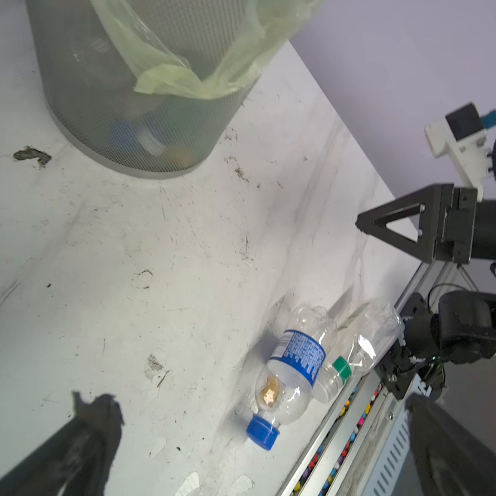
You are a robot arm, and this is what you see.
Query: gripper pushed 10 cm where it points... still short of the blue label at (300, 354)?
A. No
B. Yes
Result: B
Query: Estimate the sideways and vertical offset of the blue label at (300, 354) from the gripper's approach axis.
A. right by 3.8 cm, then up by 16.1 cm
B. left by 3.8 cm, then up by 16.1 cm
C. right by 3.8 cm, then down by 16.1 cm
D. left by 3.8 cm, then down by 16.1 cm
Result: C
